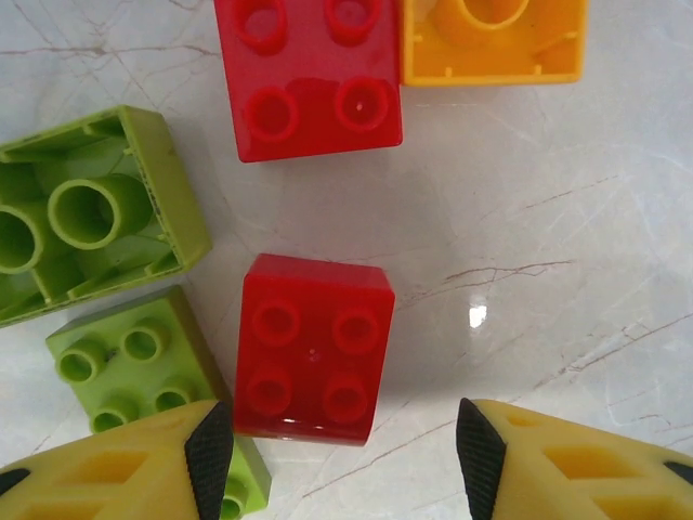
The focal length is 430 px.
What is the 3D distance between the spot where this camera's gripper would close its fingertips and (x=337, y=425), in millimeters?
4

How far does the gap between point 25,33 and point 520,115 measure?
110mm

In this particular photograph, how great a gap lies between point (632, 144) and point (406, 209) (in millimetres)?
56

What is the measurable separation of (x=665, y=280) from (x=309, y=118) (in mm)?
101

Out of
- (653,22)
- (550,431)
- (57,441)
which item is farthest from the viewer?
(57,441)

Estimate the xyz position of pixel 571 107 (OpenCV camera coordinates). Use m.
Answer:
(0.054, -0.036, 0.098)

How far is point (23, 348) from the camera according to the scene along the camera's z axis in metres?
0.108

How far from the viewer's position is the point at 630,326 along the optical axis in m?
0.113

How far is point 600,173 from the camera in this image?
10.2cm

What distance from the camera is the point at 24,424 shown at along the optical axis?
114 millimetres

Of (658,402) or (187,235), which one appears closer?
(187,235)

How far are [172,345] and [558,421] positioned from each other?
82 mm

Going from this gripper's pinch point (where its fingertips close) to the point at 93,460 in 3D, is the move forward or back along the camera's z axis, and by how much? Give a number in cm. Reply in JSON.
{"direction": "back", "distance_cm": 2.5}

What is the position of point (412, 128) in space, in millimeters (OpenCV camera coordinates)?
(17, -31, 98)

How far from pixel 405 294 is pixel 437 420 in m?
0.039

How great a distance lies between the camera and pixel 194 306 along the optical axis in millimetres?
107

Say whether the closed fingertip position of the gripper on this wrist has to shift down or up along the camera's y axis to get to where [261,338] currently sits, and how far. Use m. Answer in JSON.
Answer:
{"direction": "up", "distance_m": 0.019}

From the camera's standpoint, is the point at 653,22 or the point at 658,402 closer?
the point at 653,22

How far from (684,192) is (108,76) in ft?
0.454

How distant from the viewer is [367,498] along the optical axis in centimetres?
12.4

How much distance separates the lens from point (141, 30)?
0.090 metres

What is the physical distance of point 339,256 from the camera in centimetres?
10.5

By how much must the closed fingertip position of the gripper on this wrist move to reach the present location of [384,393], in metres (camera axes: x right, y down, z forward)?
(0.011, 0.001, 0.022)

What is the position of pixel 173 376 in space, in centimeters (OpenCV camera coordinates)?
(-4.0, 2.7, 10.1)

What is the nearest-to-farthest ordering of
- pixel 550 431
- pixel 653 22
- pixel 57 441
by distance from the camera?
pixel 550 431 < pixel 653 22 < pixel 57 441

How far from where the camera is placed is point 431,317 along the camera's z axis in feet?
0.361
